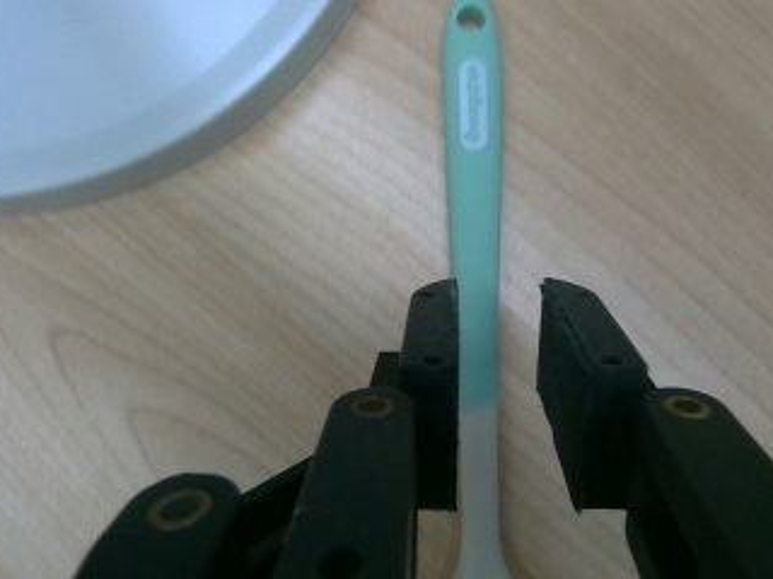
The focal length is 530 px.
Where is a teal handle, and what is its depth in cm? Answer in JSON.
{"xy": [472, 63], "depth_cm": 13.8}
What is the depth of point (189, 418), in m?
0.133
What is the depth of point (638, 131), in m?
0.144
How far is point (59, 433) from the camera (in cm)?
13.2
